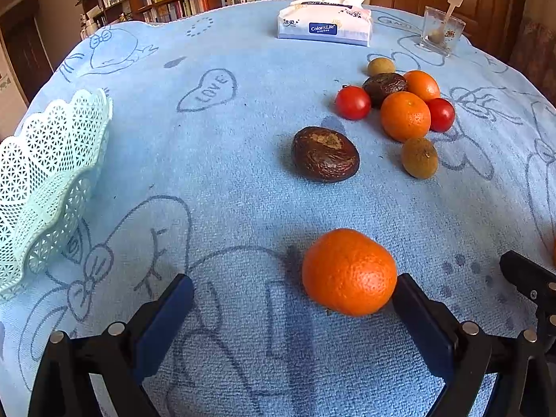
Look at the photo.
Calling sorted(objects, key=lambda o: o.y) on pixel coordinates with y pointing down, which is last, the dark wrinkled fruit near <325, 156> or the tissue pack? The dark wrinkled fruit
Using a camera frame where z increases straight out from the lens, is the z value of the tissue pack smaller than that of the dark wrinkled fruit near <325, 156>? No
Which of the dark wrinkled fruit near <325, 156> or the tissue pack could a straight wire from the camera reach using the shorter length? The dark wrinkled fruit
